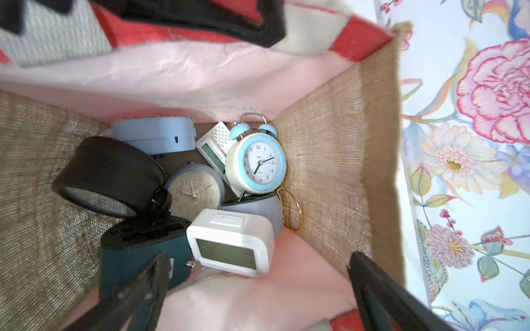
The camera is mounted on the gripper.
Query: With depth measured from the camera, does `depth(the white digital alarm clock near (232, 243)) < depth(the blue-rimmed twin-bell clock near (256, 163))` hold?
Result: yes
Query: Compared with the white digital alarm clock near (232, 243), does the blue-rimmed twin-bell clock near (256, 163) need the focus ring turned more toward infinity?
Result: yes
